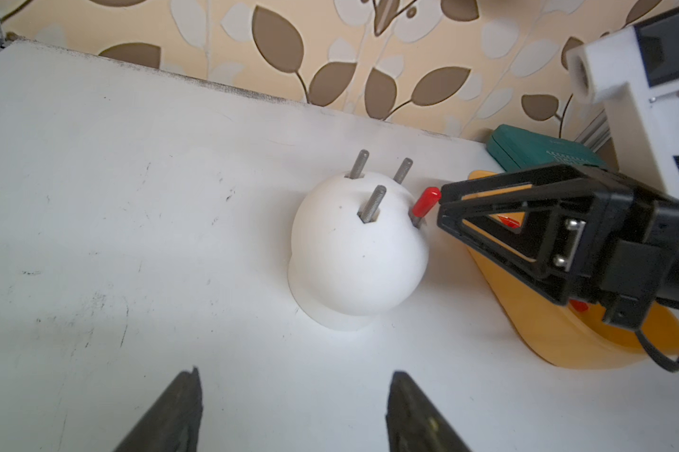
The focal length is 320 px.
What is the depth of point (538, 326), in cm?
31.6
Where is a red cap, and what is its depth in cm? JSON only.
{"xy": [430, 196], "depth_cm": 22.4}
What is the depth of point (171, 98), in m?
0.474
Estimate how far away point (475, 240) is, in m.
0.226
